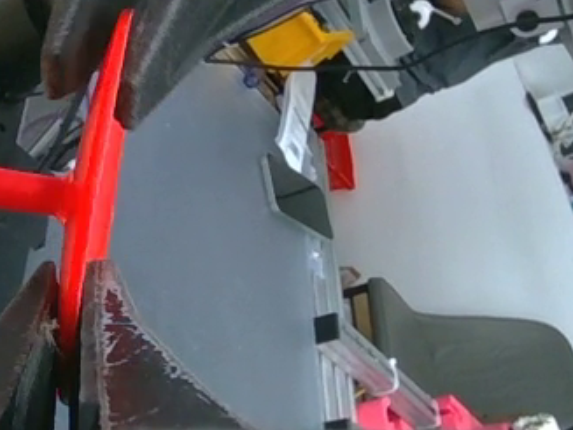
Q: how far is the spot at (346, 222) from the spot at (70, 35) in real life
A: 298 centimeters.
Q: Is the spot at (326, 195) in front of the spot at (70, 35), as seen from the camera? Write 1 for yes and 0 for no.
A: 0
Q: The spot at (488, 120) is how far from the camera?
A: 306 centimeters.
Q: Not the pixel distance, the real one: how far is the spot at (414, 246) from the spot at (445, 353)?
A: 53 centimeters.
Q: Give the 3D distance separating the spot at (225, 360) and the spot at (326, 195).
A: 41 centimeters.
